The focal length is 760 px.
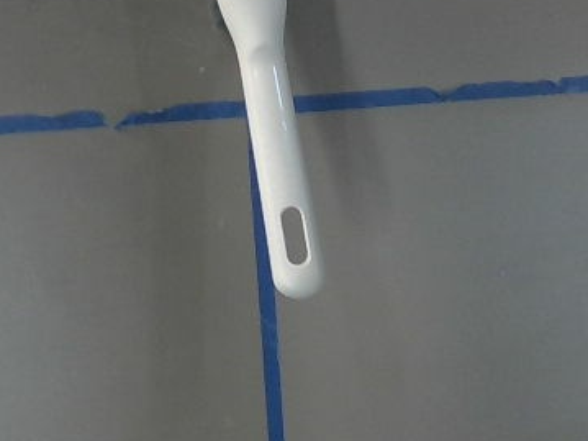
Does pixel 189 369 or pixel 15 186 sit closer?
pixel 15 186

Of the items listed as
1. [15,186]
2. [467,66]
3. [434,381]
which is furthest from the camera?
[434,381]

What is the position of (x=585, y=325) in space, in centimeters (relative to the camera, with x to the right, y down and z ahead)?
(18.4, 6.6, 48.5)

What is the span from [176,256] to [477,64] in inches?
8.20

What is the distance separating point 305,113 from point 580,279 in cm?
20.3

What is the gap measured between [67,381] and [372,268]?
19.1cm

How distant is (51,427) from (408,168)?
0.26 m

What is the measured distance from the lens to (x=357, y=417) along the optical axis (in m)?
0.47

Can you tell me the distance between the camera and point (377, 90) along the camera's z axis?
440 millimetres

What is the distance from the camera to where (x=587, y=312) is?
1.586ft

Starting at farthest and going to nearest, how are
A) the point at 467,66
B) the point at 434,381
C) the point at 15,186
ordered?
the point at 434,381 > the point at 467,66 > the point at 15,186

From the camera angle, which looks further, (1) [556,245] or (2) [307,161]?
(1) [556,245]

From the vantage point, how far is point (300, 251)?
367 mm

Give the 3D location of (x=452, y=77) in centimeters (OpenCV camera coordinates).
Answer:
(9.3, -8.3, 44.6)

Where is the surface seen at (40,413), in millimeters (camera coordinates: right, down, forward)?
(-148, 113, 441)

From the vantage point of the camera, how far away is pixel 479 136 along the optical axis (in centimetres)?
45.4

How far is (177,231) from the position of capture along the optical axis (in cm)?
43.6

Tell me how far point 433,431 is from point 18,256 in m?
0.27

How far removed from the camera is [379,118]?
44.3 cm

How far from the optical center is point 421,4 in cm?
43.6

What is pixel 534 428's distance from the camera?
0.49m

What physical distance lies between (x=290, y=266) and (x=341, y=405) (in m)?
0.15

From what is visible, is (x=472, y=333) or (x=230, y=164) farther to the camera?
(x=472, y=333)
